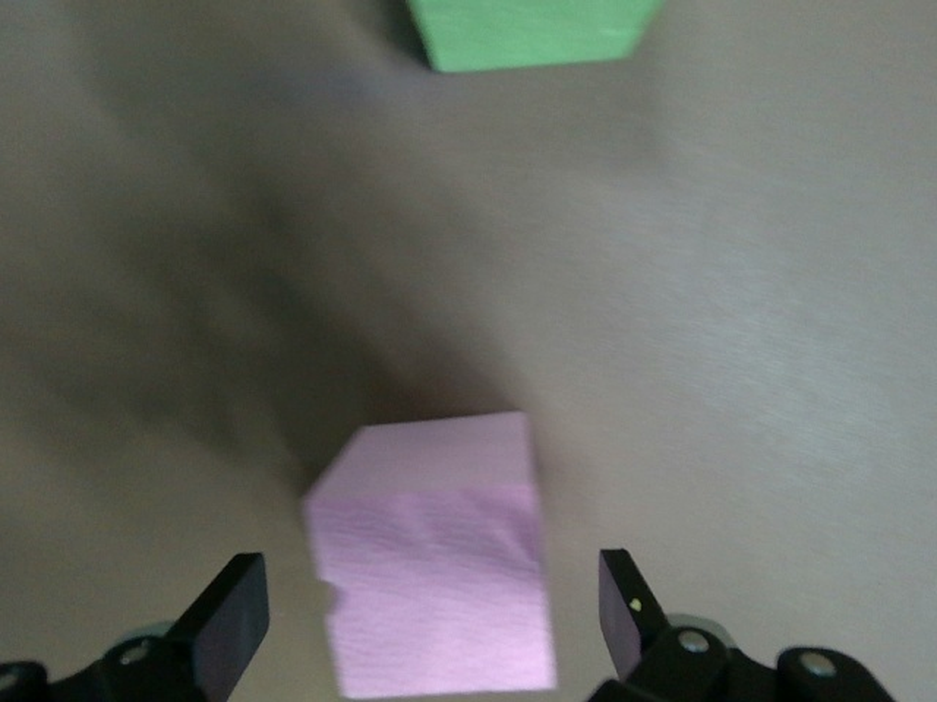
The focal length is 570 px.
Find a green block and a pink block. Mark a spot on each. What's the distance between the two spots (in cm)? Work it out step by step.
Green block: pixel (470, 35), depth ≈ 15.2 cm
Pink block: pixel (425, 512), depth ≈ 13.9 cm
Difference in the image plane ≈ 12.6 cm
Depth difference = 15.2 - 13.9 = 1.3 cm
Straight-line distance = √(difference in the image plane² + depth difference²) = √(12.6² + 1.3²) = 12.7 cm
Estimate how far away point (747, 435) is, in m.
0.194
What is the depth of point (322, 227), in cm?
19.2
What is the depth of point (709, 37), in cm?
17.4
